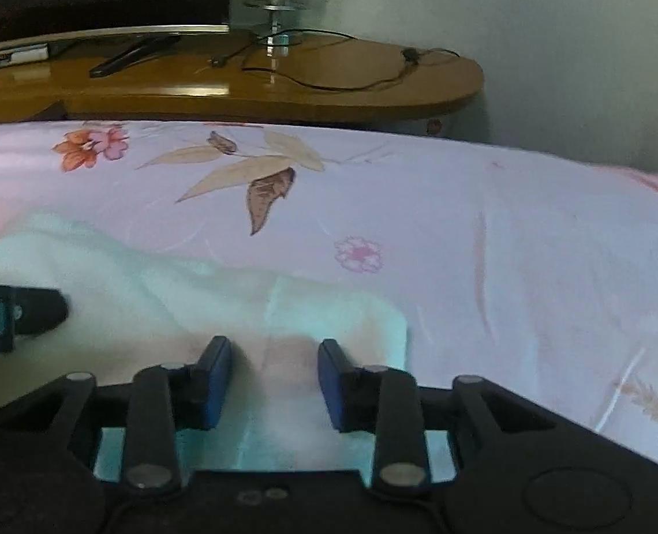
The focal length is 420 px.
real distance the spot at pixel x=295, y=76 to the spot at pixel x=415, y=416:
65.2 centimeters.
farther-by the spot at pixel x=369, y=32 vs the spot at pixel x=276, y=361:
70.4 centimeters.
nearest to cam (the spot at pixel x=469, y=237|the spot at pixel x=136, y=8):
The spot at pixel x=469, y=237.
